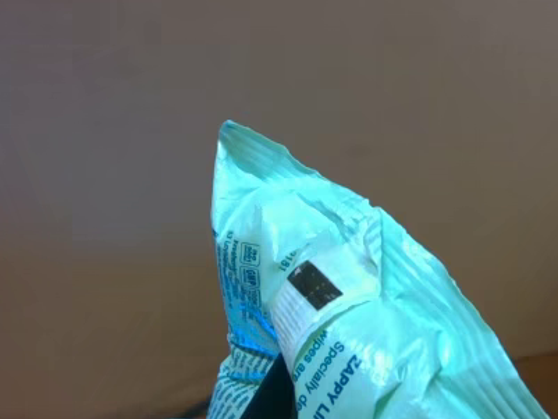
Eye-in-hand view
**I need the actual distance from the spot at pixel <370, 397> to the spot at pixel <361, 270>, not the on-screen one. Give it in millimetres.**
25 mm.

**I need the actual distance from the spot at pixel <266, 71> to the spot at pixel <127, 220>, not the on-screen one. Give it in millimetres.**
91 mm.

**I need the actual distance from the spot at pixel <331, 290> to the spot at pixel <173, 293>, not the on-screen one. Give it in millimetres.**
176 mm.

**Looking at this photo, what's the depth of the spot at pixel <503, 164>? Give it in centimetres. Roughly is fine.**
29 cm.

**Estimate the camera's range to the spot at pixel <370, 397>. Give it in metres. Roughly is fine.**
0.07 m.

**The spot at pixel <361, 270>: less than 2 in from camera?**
No.

